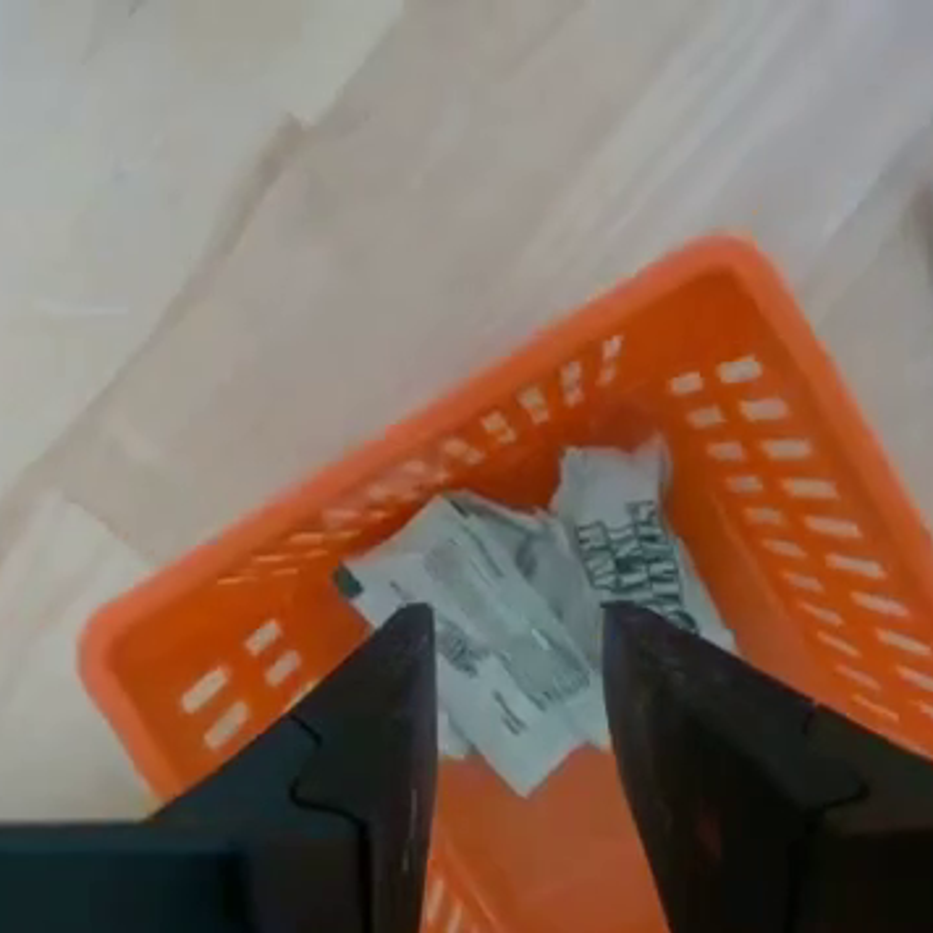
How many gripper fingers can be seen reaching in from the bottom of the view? Two fingers
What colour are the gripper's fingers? The gripper's fingers are black.
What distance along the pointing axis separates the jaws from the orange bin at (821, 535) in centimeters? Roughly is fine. 3 cm
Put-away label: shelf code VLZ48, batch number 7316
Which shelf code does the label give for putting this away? The label gives shelf code VLZ48.
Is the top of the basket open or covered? The top of the basket is open.
